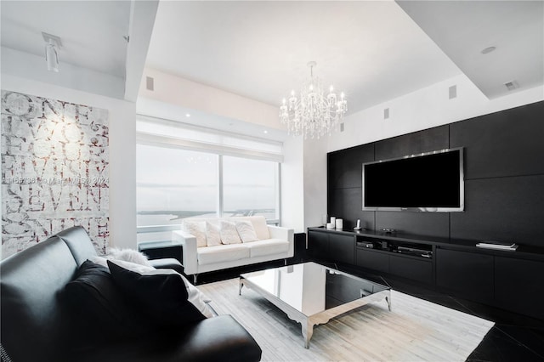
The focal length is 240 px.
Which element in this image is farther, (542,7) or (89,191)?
(89,191)

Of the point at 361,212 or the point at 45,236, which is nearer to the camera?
the point at 45,236

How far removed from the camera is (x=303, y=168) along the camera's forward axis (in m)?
4.91

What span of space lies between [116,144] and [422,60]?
13.1 feet

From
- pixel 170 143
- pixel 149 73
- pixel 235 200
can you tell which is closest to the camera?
pixel 149 73

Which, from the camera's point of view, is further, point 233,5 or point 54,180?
point 54,180

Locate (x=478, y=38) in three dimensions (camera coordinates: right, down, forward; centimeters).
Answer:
(167, -115, 195)

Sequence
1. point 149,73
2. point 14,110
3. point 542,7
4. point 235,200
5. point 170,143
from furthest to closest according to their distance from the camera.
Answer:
1. point 235,200
2. point 170,143
3. point 149,73
4. point 14,110
5. point 542,7

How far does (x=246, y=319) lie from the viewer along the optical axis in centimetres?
241

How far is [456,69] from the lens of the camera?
3164 mm

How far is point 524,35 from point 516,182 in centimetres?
166

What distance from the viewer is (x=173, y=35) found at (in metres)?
2.55

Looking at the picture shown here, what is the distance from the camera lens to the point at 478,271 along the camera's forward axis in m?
2.69

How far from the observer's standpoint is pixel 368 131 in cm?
453

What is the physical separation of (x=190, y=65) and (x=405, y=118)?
11.2 ft

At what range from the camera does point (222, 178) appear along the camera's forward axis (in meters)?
4.84

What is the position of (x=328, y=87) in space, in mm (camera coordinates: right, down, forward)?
(855, -1420, 3646)

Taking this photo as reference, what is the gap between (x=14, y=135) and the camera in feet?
8.14

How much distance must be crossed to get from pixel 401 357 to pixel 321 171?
3665 mm

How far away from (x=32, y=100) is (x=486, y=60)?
458 centimetres

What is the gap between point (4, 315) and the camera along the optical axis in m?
0.75

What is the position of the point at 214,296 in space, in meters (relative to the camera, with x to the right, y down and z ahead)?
(-0.70, 1.42, 2.95)

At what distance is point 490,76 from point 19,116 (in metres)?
4.93
